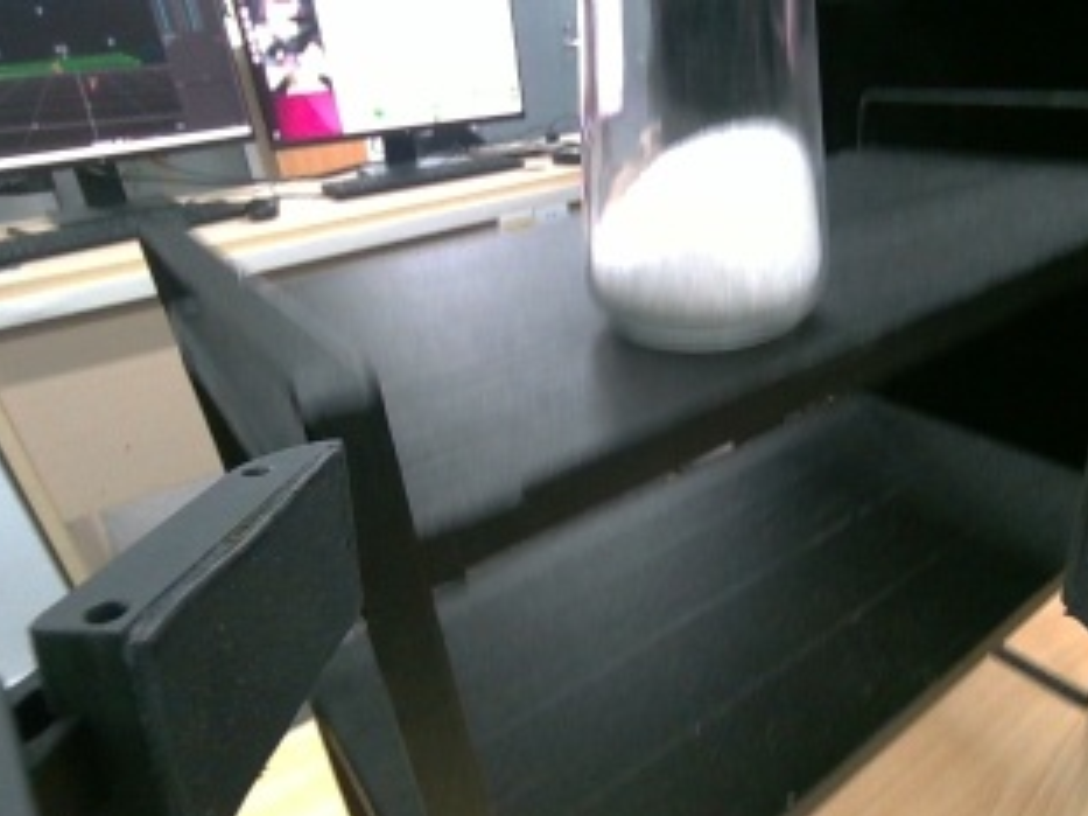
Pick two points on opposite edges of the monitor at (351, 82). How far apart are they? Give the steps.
Physical span ≈ 55.2 cm
Edge pixels: (257, 82), (519, 82)
Span in pixels = 519 - 257 = 262 px
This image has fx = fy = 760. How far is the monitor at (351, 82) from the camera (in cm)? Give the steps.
Distance = focal length * physical span / span in pixels = 760 * 55.2 / 262 = 160.1 cm
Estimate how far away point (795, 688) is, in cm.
28.8
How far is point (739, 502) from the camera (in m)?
0.403
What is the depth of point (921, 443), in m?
0.448
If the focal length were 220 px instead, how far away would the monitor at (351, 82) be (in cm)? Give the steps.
Distance = focal length * physical span / span in pixels = 220 * 55.2 / 262 = 46.4 cm
